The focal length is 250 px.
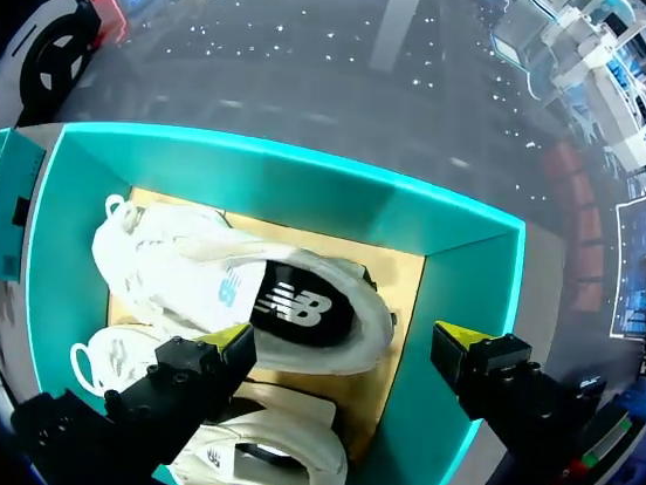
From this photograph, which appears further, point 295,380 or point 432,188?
point 295,380

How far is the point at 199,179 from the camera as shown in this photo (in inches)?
6.52

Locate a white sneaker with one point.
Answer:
[244,284]

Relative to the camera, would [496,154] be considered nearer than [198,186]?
No

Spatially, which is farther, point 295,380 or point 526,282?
point 526,282

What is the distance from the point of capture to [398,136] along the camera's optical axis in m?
0.268

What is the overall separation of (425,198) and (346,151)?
0.562 feet

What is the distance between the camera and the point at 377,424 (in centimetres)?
22.0

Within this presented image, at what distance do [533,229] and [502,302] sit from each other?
0.844ft

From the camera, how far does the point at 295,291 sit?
19.1 cm

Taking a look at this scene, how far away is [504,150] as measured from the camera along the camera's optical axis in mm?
277

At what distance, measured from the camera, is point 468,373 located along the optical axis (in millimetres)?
71

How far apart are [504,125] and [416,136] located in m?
0.183

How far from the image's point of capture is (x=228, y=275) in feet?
0.488

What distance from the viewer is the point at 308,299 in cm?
19.1

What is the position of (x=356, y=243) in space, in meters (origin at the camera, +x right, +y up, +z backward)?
(0.032, -0.001, -0.238)

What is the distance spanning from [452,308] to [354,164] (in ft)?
0.437

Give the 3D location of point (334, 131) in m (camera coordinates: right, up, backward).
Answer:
(0.011, 0.126, -0.264)
